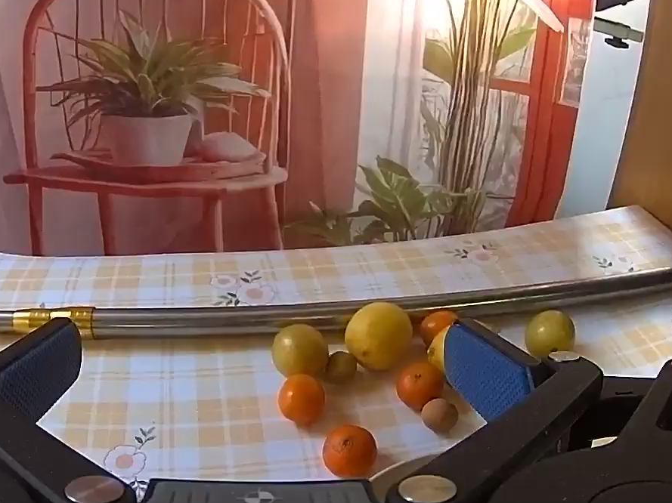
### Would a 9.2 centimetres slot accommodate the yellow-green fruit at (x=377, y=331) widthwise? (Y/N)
Y

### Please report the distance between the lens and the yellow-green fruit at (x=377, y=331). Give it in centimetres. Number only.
44.1

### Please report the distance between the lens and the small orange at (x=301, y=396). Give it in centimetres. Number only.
40.3

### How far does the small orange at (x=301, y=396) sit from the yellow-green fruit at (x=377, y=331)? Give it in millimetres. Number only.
84

